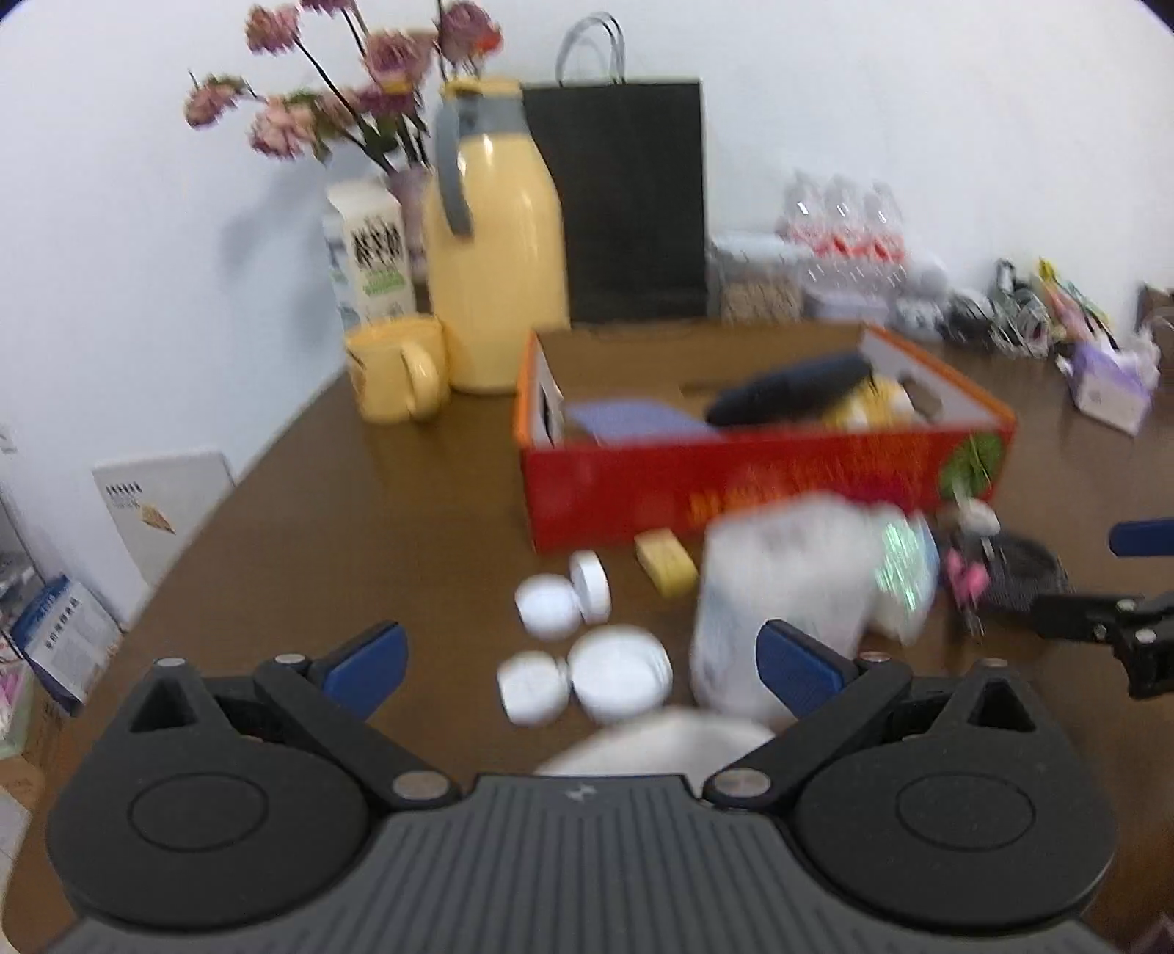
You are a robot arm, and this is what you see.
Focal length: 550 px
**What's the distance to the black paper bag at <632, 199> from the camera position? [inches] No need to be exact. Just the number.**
22

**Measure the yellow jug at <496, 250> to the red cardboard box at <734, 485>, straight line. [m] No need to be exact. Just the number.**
0.32

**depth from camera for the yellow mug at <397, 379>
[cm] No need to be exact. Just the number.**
47

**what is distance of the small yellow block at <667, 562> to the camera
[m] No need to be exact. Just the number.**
0.28

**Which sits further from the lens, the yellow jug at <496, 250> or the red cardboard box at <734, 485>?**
yellow jug

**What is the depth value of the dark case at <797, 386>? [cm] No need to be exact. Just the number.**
33

